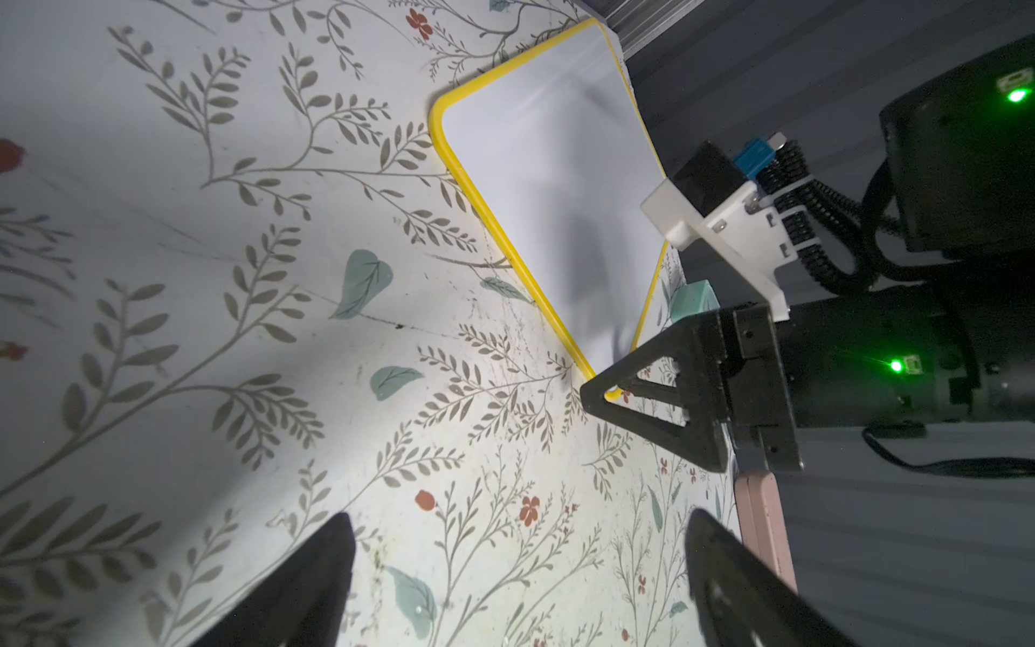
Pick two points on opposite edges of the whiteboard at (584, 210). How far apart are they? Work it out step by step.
True size ≈ 21.3 cm
Endpoints: (507, 63), (642, 319)
Size in the image = √((642 − 507)² + (319 − 63)²) = 289 px
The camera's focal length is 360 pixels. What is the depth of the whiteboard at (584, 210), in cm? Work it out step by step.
Distance = focal length × true size / size in the image = 360 × 21.3 / 289 = 26.5 cm
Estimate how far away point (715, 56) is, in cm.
39.9
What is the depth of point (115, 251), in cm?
9.7
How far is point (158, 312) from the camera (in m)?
0.101
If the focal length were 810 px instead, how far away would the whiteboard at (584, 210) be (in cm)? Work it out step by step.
Distance = focal length × true size / size in the image = 810 × 21.3 / 289 = 59.7 cm
